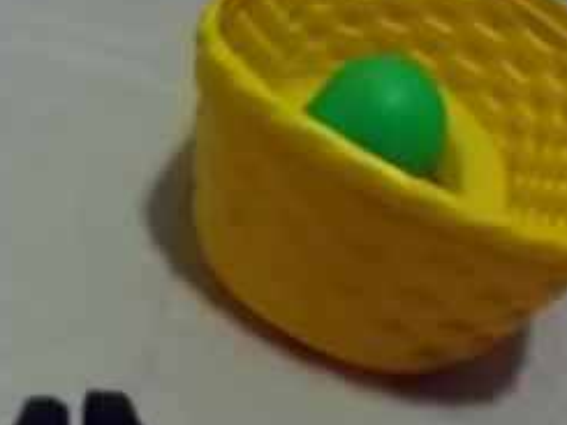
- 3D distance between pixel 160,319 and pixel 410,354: 9.9 cm
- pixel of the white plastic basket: not in frame
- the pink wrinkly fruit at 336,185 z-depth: no pink wrinkly fruit in this image
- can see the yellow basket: YES
